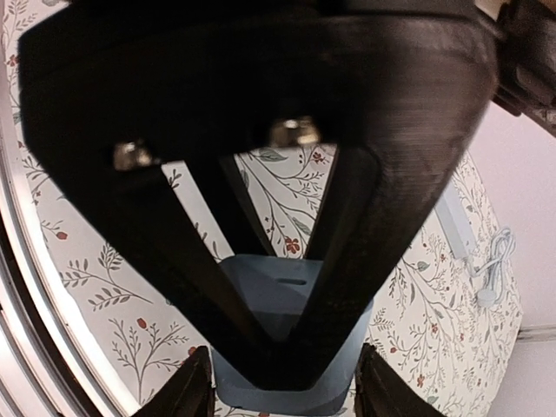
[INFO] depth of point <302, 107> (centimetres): 3
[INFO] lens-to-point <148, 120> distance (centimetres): 3
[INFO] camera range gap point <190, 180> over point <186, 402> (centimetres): 18
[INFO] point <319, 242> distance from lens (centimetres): 9
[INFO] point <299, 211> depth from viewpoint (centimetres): 28
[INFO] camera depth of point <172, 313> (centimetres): 20
